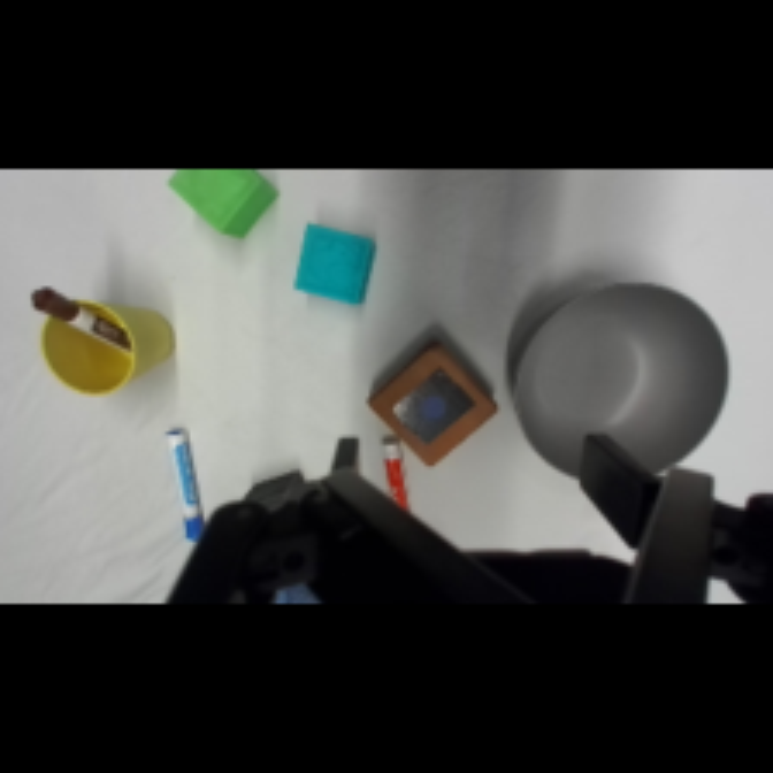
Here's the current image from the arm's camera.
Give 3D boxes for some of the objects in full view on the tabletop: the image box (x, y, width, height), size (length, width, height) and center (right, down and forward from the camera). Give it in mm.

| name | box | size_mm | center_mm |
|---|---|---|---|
| gray bowl | [514, 286, 214, 190] | [172, 165, 49] | [210, -7, 389] |

